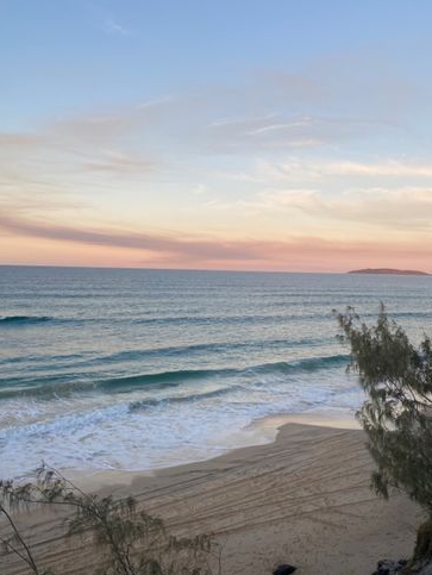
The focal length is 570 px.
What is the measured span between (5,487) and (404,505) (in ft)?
31.3

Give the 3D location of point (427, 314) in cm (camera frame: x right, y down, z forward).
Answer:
(2597, 340, 6844)

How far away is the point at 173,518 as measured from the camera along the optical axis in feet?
43.3

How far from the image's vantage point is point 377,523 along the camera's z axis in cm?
1231

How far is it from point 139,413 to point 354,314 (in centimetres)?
1325

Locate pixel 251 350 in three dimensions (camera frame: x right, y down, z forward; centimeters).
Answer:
(250, 441, 3949)

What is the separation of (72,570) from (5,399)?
50.6 feet

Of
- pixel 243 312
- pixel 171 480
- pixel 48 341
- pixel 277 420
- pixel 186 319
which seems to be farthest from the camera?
pixel 243 312

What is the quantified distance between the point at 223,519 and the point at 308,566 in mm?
2968

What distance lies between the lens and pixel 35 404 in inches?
934

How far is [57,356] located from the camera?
35.4 meters

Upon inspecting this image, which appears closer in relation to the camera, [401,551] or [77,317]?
[401,551]

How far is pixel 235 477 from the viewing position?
51.8 ft

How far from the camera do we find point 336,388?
1123 inches

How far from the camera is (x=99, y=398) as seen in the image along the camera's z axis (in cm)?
2536

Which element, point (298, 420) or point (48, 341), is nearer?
point (298, 420)

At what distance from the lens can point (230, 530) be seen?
40.7ft

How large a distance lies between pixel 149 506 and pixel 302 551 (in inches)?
169

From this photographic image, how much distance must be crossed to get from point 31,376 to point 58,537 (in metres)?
18.1

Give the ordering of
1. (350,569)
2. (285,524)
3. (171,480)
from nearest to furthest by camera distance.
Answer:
(350,569) → (285,524) → (171,480)

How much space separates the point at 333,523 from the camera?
12509 millimetres

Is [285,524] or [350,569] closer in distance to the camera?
[350,569]

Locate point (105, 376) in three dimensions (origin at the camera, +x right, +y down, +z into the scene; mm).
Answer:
(-5692, 4616, 29653)
